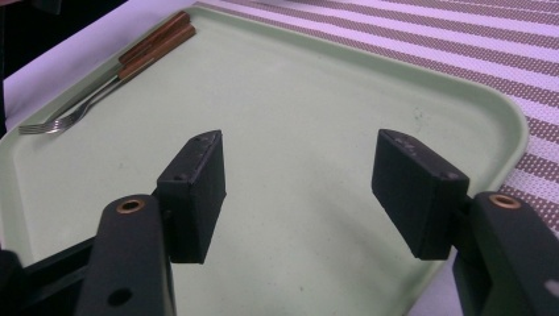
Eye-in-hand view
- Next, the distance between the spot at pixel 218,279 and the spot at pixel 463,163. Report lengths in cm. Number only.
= 14
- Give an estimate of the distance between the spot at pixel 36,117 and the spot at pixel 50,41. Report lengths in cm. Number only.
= 25
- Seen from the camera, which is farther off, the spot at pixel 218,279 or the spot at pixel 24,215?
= spot at pixel 24,215
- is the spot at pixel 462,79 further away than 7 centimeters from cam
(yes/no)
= yes
